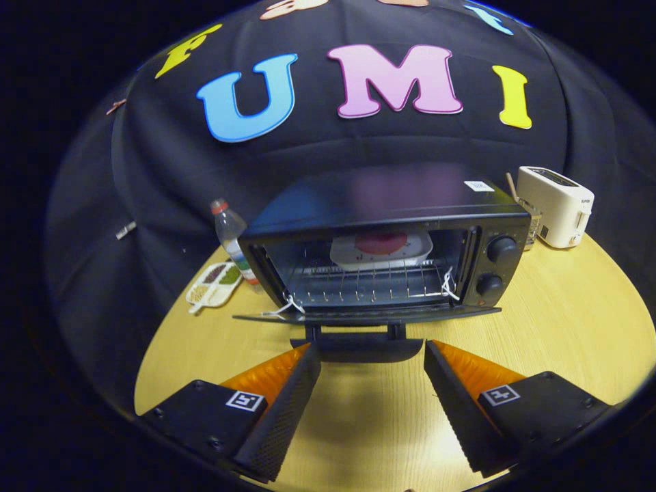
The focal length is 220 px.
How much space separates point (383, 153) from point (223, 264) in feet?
1.826

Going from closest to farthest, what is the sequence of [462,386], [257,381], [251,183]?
[462,386] → [257,381] → [251,183]

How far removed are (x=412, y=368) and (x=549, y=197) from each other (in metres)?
0.475

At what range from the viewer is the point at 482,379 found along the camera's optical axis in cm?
6.9

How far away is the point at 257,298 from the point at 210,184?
0.543 meters

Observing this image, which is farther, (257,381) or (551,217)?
(551,217)

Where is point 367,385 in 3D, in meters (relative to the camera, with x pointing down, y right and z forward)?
(0.190, 0.037, 0.214)

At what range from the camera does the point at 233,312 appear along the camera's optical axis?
376 mm

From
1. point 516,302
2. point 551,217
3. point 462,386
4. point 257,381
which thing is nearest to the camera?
point 462,386

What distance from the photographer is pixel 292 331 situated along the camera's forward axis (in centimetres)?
30.9

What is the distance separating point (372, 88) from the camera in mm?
479

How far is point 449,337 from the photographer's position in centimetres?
23.7

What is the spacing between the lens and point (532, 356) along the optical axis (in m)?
0.161

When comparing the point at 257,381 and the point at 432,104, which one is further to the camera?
the point at 432,104

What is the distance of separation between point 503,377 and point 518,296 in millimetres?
282

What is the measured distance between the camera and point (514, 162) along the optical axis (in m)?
0.534

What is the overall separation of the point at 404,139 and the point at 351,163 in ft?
0.585

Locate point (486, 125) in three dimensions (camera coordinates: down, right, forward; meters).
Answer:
(-0.464, 0.475, 0.482)

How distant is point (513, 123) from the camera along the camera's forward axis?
1.471ft

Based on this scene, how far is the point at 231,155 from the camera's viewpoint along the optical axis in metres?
0.629

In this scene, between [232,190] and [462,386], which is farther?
[232,190]

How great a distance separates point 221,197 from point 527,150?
1.122m

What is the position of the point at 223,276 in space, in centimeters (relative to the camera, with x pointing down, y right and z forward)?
(7.5, -24.5, 47.4)
